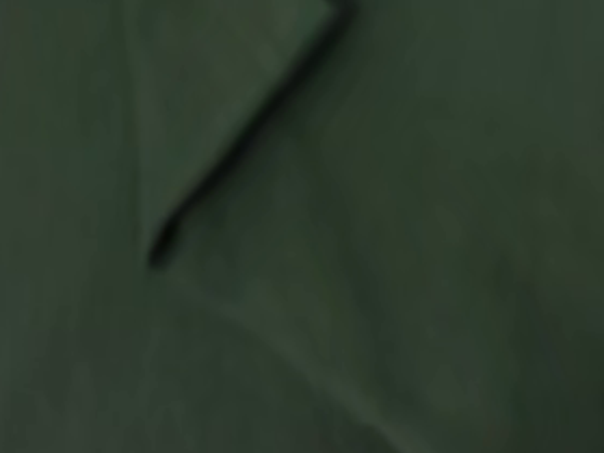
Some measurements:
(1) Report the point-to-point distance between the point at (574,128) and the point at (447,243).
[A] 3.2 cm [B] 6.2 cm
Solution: [A]
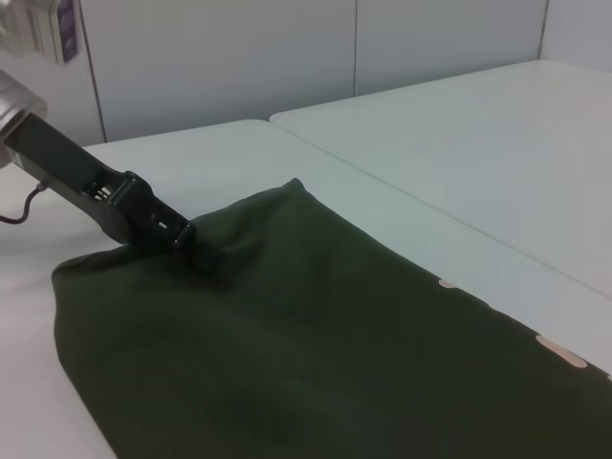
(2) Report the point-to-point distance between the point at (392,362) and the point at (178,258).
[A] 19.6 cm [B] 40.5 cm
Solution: [A]
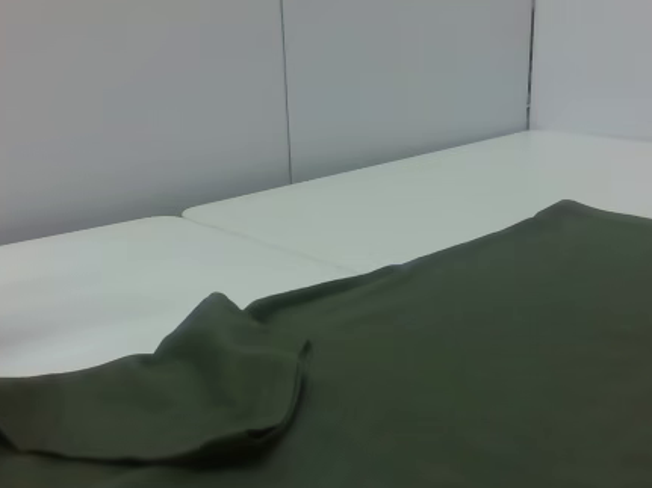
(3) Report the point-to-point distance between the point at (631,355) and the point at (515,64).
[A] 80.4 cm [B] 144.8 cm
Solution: [A]
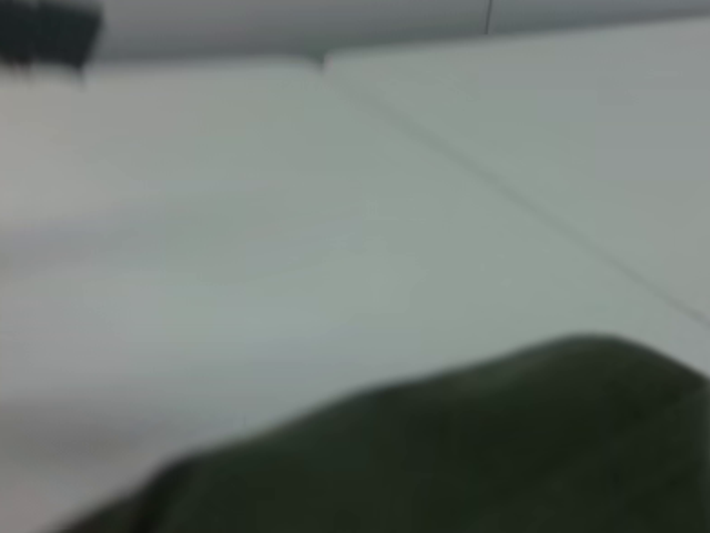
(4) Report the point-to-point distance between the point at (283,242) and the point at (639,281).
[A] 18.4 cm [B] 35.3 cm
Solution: [A]
